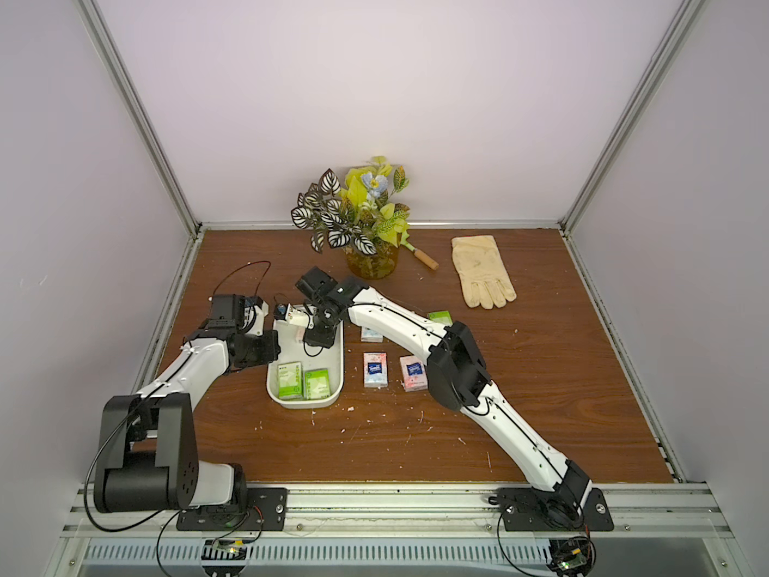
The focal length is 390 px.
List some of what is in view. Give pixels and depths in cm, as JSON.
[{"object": "blue pink Tempo pack", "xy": [375, 362], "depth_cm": 91.3}, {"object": "artificial plant in glass vase", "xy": [360, 214], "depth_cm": 94.5}, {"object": "wooden handled tool", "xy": [426, 261], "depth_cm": 112.8}, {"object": "cream work glove", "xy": [487, 283], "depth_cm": 108.1}]
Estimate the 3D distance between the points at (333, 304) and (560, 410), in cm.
56.9
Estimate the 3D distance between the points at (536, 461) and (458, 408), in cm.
15.6
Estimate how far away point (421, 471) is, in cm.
79.8
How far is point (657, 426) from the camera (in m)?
0.89
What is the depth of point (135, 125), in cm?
96.6
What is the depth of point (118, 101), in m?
0.92
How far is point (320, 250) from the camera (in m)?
0.90
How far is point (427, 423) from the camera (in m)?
0.85
